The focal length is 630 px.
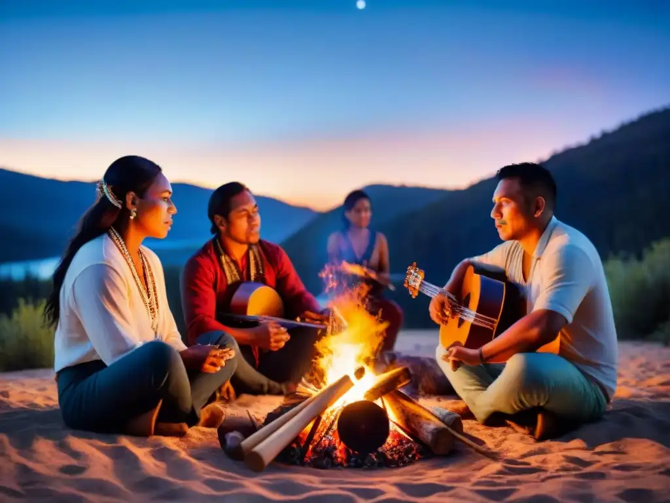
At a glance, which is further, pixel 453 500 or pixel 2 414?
pixel 2 414

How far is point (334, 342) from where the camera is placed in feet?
17.3

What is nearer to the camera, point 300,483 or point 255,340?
point 300,483

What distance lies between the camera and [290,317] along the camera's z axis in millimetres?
5906

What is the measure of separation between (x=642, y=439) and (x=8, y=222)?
38.5 feet

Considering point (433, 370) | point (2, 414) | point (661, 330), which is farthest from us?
point (661, 330)

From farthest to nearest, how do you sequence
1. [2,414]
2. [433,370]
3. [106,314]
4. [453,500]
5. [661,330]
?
1. [661,330]
2. [433,370]
3. [2,414]
4. [106,314]
5. [453,500]

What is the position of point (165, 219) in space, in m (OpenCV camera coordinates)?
(-1.12, -0.21, 4.18)

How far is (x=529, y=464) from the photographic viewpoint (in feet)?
11.8

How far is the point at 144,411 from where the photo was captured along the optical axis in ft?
12.6

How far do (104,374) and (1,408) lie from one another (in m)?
1.67

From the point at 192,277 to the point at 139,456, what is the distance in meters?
1.99

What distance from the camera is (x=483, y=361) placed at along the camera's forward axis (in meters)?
4.13

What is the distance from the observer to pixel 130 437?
12.6 feet

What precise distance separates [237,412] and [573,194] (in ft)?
70.0

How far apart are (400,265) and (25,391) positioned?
17089 mm

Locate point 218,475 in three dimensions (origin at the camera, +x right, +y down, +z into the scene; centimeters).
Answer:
(-62, 120, 337)

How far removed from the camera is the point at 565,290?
3.84 metres

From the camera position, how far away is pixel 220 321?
549cm

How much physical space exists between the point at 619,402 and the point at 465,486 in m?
2.32

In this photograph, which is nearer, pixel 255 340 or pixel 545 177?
pixel 545 177

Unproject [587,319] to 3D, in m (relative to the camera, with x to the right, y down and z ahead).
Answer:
(1.63, 0.44, 4.09)

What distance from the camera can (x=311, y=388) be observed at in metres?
4.60
